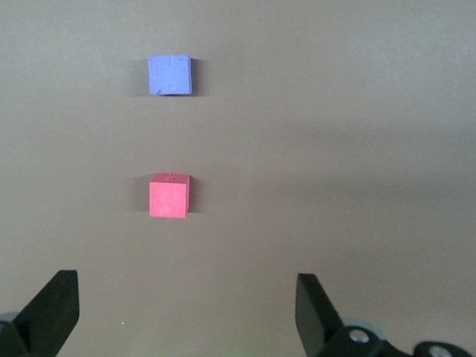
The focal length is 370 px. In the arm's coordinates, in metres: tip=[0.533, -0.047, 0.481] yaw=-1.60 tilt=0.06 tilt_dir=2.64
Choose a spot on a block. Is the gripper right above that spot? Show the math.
Block: pixel (168, 188)
Where the gripper would land: (213, 150)
Error right in the image ≈ -0.073 m
Error up in the image ≈ -0.054 m
Image right, in the arm's axes = (cos(yaw), sin(yaw)) = (cos(-1.60), sin(-1.60)) = (-0.029, -1.000)
Image up, in the arm's axes = (-sin(yaw), cos(yaw)) = (1.000, -0.029)
Move = error right * image right + error up * image up = -0.073 * (-0.029, -1.000) + (-0.054) * (1.000, -0.029) = (-0.052, 0.075) m
Goal = tip + move = (0.533, -0.047) + (-0.052, 0.075) = (0.481, 0.028) m
Distance to move = sqrt((-0.052)^2 + 0.075^2) = 0.091 m
Lined up (within 0.02 m)? 0.091 >= 0.02, so no
